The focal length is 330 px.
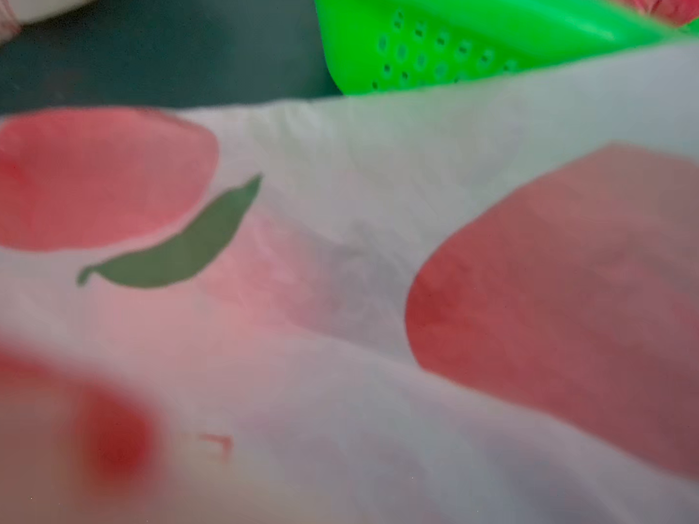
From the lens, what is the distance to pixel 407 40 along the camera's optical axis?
0.460 feet

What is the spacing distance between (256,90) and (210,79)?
25 mm

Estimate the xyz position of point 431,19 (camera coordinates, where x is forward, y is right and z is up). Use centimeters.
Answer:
(12.9, 3.0, 8.6)

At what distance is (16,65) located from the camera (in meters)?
0.155

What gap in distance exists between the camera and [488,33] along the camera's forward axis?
0.405 ft

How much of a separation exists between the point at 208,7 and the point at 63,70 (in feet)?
0.275

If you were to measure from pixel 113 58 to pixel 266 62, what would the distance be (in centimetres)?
8.1

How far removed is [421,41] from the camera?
5.44 inches

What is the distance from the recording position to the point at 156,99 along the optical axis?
0.163 metres

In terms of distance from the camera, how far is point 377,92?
161 mm

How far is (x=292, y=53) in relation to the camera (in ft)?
0.600

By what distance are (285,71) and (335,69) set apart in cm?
3.1

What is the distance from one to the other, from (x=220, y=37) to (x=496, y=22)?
0.141 metres

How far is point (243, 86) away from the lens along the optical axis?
6.82 inches

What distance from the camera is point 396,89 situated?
0.515 feet

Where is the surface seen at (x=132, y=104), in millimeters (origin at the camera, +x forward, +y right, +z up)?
(161, -112, 76)

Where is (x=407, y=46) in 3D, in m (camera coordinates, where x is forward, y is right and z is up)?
(0.142, 0.023, 0.084)
